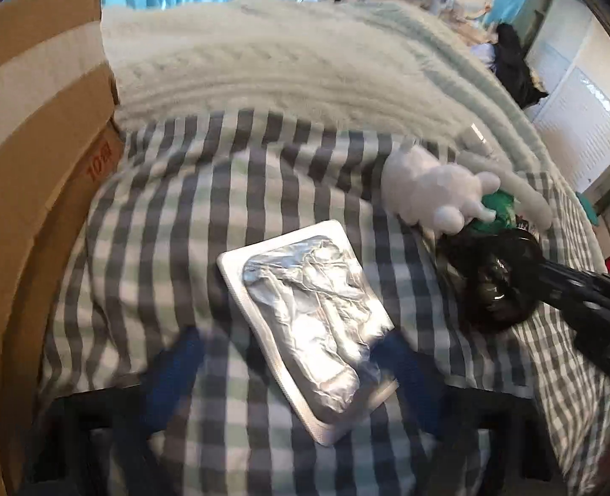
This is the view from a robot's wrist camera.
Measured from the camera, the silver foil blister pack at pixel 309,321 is 11.0 cm away.
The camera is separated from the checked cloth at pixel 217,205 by 12.1 cm.
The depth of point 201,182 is 12.6 cm.
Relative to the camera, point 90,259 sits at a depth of 10.0 cm.
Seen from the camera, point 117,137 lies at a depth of 13.8 cm.
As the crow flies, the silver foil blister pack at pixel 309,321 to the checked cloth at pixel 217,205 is 7.0 cm.
